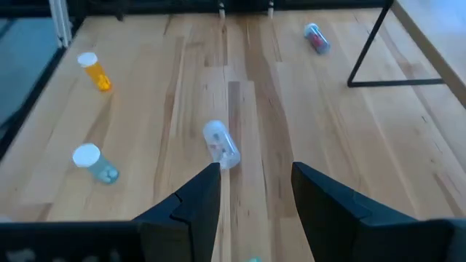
<question>Of the two ends of the x-interval covering the white-capped blue bottle located at (222,148) and the small orange medicine bottle located at (88,61), which, right or left, is set by the white-capped blue bottle located at (222,148)?</question>
<answer>Right</answer>
<question>To get the white cap located at (86,155) sliding toward the white-capped blue bottle located at (222,148), which side of it do I hit, left or right, camera view?</question>
<answer>Left</answer>
